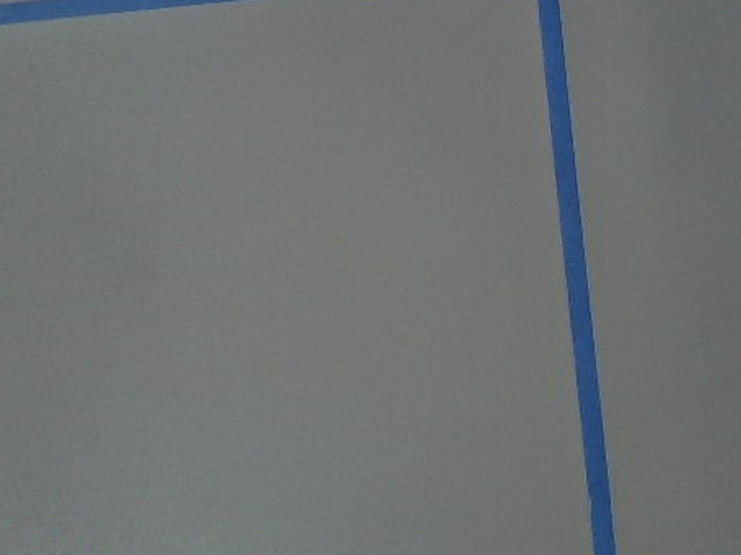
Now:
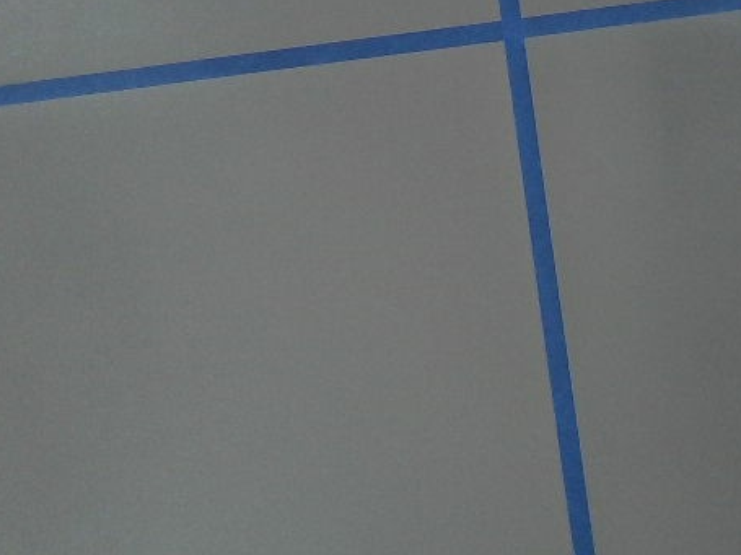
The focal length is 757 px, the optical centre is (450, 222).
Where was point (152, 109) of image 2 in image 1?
[166, 32]
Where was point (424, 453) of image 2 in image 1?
[439, 394]
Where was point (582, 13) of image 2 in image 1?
out of view
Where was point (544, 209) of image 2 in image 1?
[571, 147]
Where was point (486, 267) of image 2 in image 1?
[508, 206]
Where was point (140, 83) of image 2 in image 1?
[155, 4]
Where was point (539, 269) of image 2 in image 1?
[564, 209]
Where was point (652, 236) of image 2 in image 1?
[680, 179]
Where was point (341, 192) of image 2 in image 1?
[361, 124]
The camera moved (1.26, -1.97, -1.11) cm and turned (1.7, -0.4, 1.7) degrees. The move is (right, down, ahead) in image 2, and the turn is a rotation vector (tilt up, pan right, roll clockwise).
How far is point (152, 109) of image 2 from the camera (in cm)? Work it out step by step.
Match in image 1: (166, 32)
Lens distortion: small
Corrected for the turn = (166, 32) rotated by (-1.7, 0.4, -1.7) degrees = (169, 64)
Disparity in y = 64 - 109 = -45 px
Pixels from centre = 64 - 222 = -158 px
Depth = (focal length × move down - pixels from centre × move ahead) / disparity = (757 × (-1.97) - (-158) × (-1.11)) / (-45) = (-1491.29 - 175.38) / (-45) = -1666.67 / (-45) = 37.0 cm
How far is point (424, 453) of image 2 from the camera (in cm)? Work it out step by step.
Match in image 1: (439, 394)
Lens distortion: small
Corrected for the turn = (439, 394) rotated by (-1.7, 0.4, -1.7) degrees = (450, 418)
Disparity in y = 418 - 453 = -35 px
Pixels from centre = 418 - 222 = 196 px
Depth = (focal length × move down - pixels from centre × move ahead) / disparity = (757 × (-1.97) - 196 × (-1.11)) / (-35) = (-1491.29 - (-217.56)) / (-35) = -1273.73 / (-35) = 36.4 cm
